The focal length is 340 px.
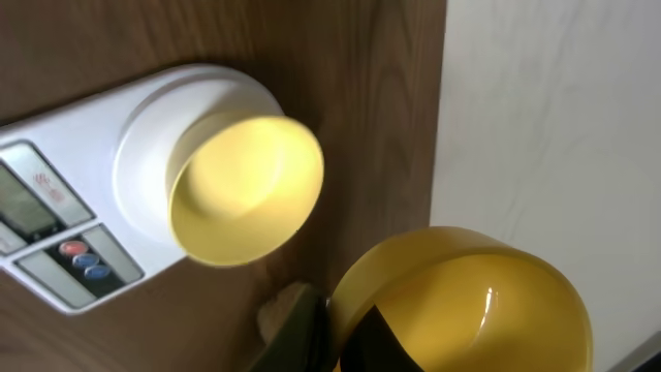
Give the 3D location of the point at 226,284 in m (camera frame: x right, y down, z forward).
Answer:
(-0.124, 0.114, 0.390)

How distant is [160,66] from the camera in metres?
0.236

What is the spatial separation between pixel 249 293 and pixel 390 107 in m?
0.297

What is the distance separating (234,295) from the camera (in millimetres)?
408

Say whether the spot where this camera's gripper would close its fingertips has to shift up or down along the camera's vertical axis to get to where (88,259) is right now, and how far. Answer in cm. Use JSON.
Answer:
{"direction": "down", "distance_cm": 2.2}

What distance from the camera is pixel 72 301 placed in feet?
0.858

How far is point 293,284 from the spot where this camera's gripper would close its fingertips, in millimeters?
379

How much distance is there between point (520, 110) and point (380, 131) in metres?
0.170

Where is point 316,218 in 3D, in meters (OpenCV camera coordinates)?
(-0.021, 0.042, 0.438)

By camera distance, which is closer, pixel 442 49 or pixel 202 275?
pixel 202 275

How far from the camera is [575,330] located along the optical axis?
0.324 feet

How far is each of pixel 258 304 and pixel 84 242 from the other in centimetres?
25.2

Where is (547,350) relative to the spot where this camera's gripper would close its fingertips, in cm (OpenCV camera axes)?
(6.9, 1.8, 1.0)

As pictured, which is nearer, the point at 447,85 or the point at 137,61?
the point at 137,61

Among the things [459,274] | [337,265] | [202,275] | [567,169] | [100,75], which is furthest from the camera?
[337,265]

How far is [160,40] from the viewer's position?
8.98 inches

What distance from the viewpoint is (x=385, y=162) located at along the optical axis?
48.2cm

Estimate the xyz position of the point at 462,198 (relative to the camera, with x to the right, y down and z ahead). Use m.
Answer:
(0.225, 0.022, 0.581)

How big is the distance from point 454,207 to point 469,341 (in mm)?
520

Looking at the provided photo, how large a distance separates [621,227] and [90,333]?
578 millimetres

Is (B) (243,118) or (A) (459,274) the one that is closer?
(A) (459,274)

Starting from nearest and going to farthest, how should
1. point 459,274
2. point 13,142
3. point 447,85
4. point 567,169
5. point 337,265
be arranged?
1. point 459,274
2. point 13,142
3. point 567,169
4. point 447,85
5. point 337,265

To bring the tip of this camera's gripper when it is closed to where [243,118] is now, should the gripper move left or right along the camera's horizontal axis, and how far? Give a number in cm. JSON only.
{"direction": "left", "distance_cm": 5.6}

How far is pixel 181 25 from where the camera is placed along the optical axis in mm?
232

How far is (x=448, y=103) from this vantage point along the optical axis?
486 millimetres

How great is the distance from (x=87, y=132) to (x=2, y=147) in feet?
0.131

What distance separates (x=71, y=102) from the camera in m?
0.213
